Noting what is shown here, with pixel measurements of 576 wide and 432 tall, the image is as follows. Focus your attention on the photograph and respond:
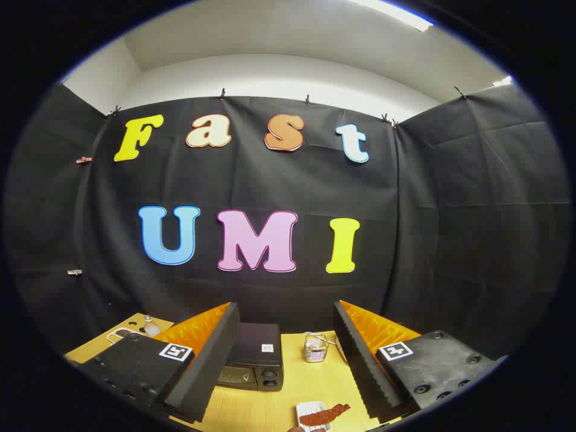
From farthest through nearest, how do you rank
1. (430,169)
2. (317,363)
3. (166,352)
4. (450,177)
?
(430,169)
(450,177)
(317,363)
(166,352)

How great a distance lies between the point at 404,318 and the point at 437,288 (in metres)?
0.287

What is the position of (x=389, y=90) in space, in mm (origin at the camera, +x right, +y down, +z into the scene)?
(830, -1189, 1117)

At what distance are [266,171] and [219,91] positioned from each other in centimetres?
71.2

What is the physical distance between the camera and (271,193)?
2.861 feet

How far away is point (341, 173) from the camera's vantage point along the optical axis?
36.91 inches

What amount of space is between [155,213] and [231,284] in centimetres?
52.4

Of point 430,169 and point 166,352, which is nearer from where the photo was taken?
point 166,352

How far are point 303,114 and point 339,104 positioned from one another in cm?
28.4

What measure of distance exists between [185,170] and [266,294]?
0.764 meters

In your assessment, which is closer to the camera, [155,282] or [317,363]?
[317,363]

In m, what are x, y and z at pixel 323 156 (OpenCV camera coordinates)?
(0.175, -0.344, 0.933)

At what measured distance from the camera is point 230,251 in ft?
2.679

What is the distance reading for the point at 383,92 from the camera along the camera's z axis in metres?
1.100

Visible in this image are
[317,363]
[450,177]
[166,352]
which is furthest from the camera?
[450,177]

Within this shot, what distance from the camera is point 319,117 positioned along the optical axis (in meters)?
0.961

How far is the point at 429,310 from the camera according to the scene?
2.215 ft

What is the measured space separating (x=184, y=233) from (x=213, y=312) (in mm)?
793

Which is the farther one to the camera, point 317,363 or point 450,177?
point 450,177

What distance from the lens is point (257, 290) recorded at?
815 millimetres

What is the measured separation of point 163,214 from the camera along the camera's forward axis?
783mm

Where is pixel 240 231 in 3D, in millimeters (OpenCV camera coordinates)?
(-204, 78, 832)

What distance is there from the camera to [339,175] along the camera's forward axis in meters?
0.934
